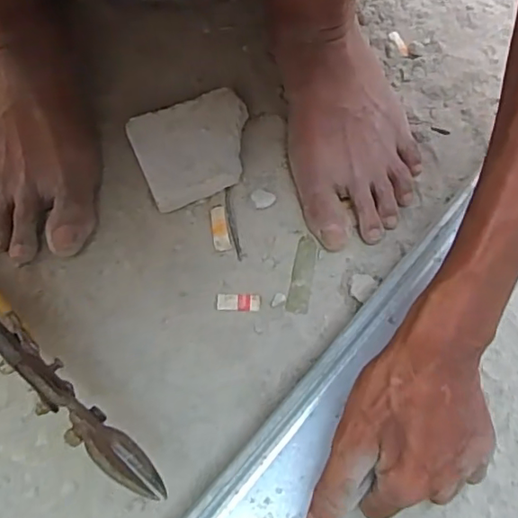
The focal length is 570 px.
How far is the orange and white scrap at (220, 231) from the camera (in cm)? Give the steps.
Opposite edges: (215, 206), (224, 251)
Real size ≈ 3.5 cm
Size in the image = √((224 − 215)² + (251 − 206)²) = 46 px
Depth = focal length × real size / size in the image = 570 × 3.5 / 46 = 43.4 cm
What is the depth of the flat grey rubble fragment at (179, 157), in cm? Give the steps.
Opposite edges: (136, 158), (248, 112)
Real size ≈ 9.2 cm
Size in the image = √((248 − 136)² + (158 − 112)²) = 121 px
Depth = focal length × real size / size in the image = 570 × 9.2 / 121 = 43.3 cm
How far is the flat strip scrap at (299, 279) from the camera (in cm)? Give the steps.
Opposite edges: (309, 234), (294, 313)
Real size ≈ 6.0 cm
Size in the image = √((309 − 294)² + (313 − 234)²) = 80 px
Depth = focal length × real size / size in the image = 570 × 6.0 / 80 = 42.8 cm
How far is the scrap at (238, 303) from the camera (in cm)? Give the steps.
Opposite edges: (216, 302), (260, 302)
Real size ≈ 3.2 cm
Size in the image = 260 − 216 = 44 px
Depth = focal length × real size / size in the image = 570 × 3.2 / 44 = 41.5 cm
